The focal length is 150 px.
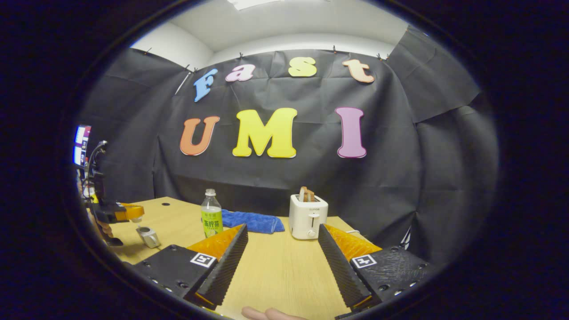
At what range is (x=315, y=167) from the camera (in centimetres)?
69.1

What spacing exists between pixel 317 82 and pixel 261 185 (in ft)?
2.580

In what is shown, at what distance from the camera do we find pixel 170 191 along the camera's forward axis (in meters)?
0.815

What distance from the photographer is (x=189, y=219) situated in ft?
1.636

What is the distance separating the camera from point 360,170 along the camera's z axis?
2.108 feet

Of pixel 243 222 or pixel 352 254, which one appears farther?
pixel 243 222

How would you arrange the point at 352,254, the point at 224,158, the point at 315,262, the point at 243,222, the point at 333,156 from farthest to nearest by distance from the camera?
the point at 224,158, the point at 333,156, the point at 243,222, the point at 315,262, the point at 352,254

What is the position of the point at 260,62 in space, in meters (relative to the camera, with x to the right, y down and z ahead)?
(-0.200, -0.916, 0.856)

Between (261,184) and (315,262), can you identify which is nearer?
(315,262)

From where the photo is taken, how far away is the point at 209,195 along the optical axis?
0.349 meters

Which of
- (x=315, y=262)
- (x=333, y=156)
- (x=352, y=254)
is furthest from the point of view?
(x=333, y=156)

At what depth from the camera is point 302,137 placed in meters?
0.719

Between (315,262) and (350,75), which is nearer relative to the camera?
(315,262)

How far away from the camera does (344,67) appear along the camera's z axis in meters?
0.709

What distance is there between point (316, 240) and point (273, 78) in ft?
3.508

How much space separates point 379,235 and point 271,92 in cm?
116.4

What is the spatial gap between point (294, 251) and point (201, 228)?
0.376 m

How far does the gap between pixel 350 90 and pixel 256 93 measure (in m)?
0.596

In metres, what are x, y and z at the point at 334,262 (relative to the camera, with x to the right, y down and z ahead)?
(0.039, 0.092, 0.083)

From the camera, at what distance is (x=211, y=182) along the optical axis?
768mm

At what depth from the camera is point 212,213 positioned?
331 millimetres

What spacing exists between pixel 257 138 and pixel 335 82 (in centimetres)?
62.4

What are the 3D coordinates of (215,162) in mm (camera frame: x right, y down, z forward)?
(-419, -10, 785)
